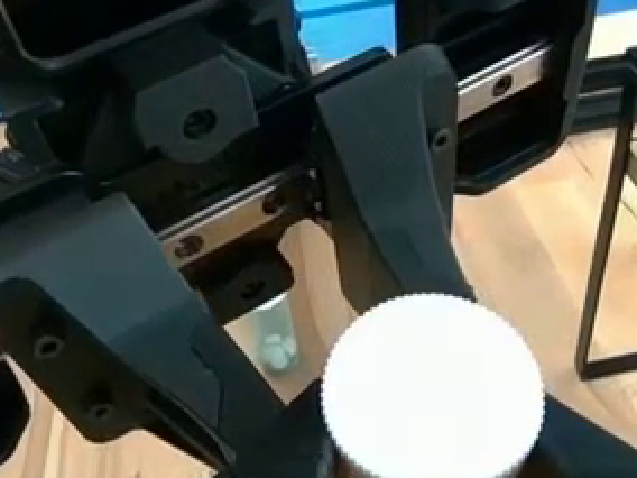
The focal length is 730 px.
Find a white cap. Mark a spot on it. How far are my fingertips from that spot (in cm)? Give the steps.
Where the fingertips would meet: pixel (428, 406), depth ≈ 10.9 cm
White cap: pixel (436, 393), depth ≈ 8.7 cm
Ahead = object depth - fingertip depth = 8.7 - 10.9 = -2.2 cm
Right of the fingertips ≈ -0.1 cm
Down from the fingertips ≈ -0.5 cm
Straight-line distance = sqrt(ahead^2 + right^2 + down^2) = sqrt((-2.2)^2 + (-0.1)^2 + (-0.5)^2) = 2.3 cm
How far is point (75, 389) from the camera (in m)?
0.132
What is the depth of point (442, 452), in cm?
8.3
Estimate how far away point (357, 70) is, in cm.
14.9
